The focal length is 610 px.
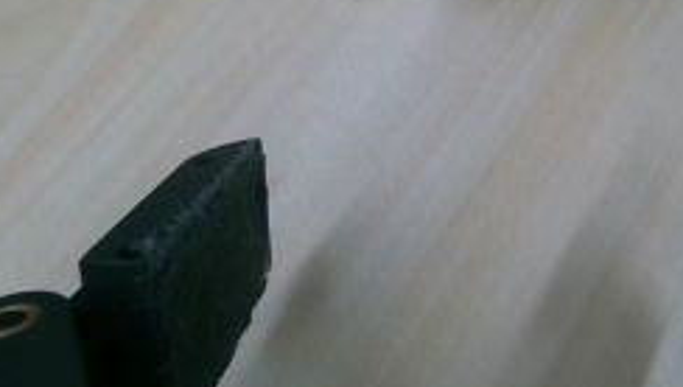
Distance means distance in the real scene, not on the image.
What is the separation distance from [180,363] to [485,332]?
0.061 m

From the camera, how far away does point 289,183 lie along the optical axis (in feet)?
0.419

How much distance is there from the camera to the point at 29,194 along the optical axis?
0.133m

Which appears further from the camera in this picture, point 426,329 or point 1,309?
point 426,329

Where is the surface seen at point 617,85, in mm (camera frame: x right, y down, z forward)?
(61, -24, 126)

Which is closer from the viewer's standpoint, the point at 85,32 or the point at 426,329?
the point at 426,329

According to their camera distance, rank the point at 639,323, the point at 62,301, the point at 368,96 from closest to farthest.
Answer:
the point at 62,301, the point at 639,323, the point at 368,96

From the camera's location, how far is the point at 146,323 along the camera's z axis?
68 millimetres

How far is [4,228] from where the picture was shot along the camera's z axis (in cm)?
13.1

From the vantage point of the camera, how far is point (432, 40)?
0.135 m

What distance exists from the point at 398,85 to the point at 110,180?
0.062m

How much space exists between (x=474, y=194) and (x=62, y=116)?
8.9 centimetres

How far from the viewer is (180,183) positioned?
3.19 inches

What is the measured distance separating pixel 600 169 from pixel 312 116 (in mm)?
62

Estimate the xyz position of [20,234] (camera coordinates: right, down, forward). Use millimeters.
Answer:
(-62, 7, 131)

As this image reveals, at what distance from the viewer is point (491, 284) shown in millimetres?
116

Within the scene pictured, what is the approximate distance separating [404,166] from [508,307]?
1.37 inches

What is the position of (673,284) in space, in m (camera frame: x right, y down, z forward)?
(0.065, 0.018, 0.112)

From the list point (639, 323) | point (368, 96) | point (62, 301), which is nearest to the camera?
point (62, 301)

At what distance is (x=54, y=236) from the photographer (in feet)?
0.425

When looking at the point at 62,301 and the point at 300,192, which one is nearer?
the point at 62,301

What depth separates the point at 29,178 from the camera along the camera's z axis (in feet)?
0.441

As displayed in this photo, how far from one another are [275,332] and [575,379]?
0.056 m
